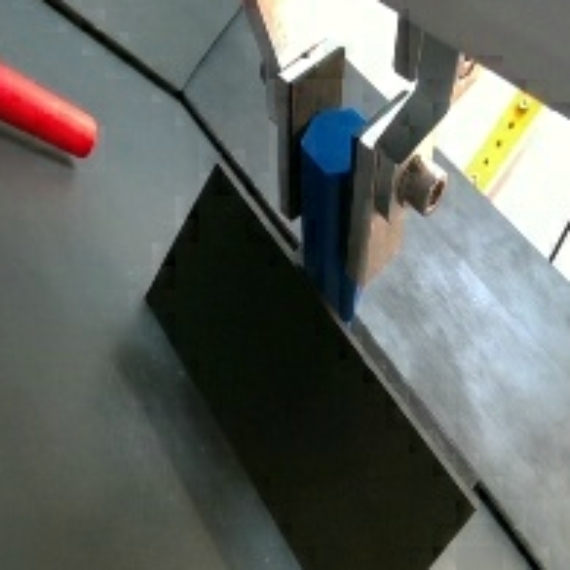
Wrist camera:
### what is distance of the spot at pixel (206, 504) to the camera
0.127 m.

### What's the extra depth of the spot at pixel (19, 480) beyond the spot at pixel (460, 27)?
0.025 m.

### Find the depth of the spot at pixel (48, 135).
0.193 m.

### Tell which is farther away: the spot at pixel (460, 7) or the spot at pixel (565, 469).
The spot at pixel (565, 469).

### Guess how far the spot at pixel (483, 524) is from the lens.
0.290 m.

